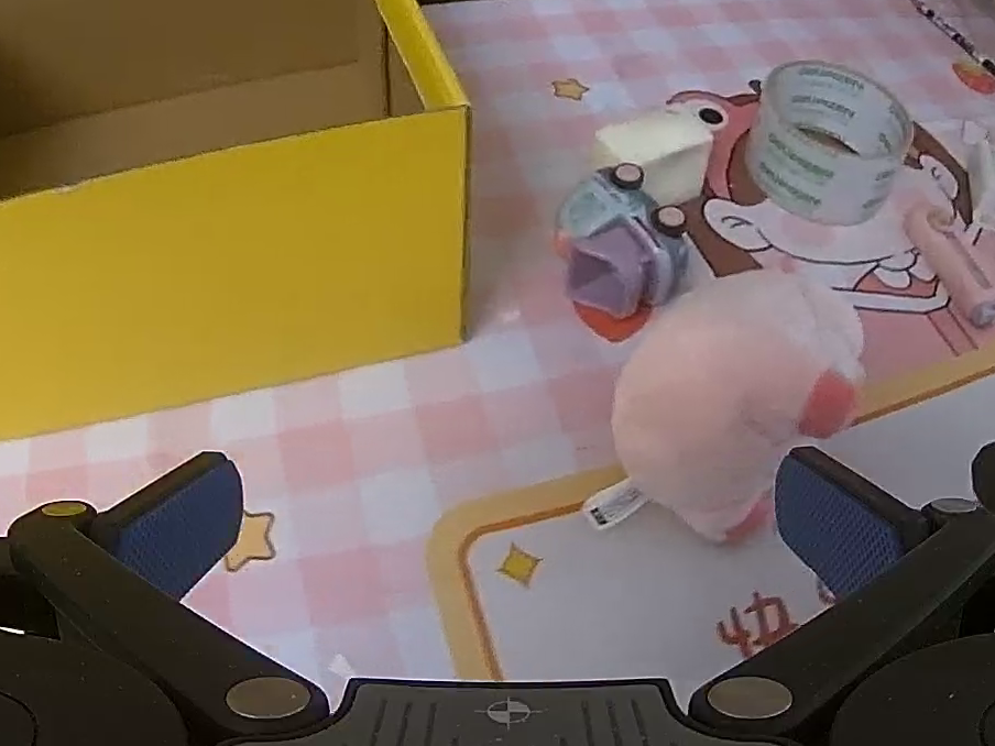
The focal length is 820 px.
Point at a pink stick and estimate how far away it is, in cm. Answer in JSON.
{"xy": [957, 265], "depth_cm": 35.8}
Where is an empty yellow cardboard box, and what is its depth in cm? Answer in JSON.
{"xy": [148, 271], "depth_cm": 24.7}
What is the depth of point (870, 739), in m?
0.052
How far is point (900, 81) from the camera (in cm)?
49.0
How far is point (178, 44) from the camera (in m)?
0.408
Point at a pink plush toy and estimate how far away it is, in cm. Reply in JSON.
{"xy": [731, 397], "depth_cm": 23.5}
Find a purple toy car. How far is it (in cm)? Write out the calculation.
Location: (621, 249)
Edges: (608, 169), (637, 310)
Apparent size = sqrt((637 - 608)^2 + (310 - 169)^2) = 144 px
True size ≈ 6.1 cm
Depth = focal length * true size / apparent size = 820 * 6.1 / 144 = 34.7 cm
